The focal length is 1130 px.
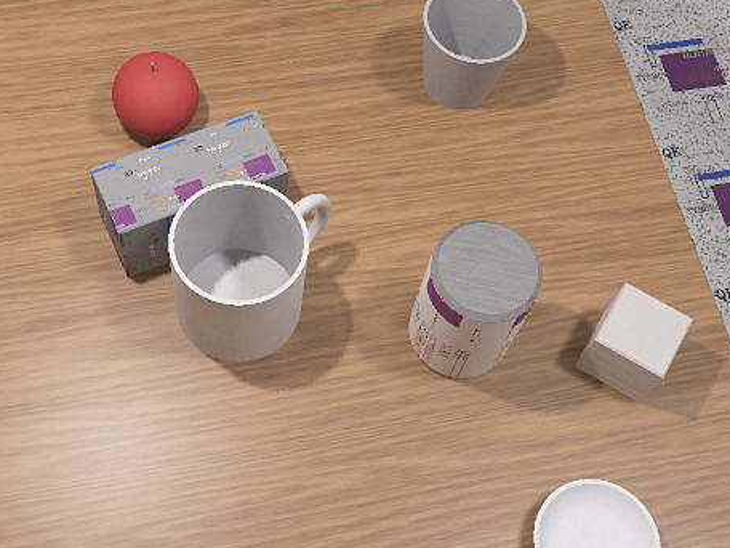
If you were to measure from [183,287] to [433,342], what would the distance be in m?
0.18

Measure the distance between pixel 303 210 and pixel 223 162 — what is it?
7.4 cm

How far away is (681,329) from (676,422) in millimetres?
74

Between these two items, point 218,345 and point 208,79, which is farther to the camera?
point 208,79

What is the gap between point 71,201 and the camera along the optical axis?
0.85 meters

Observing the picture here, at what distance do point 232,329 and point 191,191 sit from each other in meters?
0.10

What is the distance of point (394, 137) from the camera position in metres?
0.90

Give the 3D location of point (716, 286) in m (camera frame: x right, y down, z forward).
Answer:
(0.501, 0.017, 1.624)

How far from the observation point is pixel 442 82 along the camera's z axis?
886 millimetres

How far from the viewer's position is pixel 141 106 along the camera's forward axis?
0.83 metres

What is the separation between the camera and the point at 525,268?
2.420 ft

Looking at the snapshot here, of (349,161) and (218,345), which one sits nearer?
(218,345)

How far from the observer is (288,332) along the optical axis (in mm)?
806

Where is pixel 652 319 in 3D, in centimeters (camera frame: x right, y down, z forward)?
(20.1, 3.2, 79.5)

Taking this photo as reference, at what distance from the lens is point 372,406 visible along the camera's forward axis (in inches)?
31.55

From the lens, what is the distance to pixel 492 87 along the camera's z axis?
0.91m
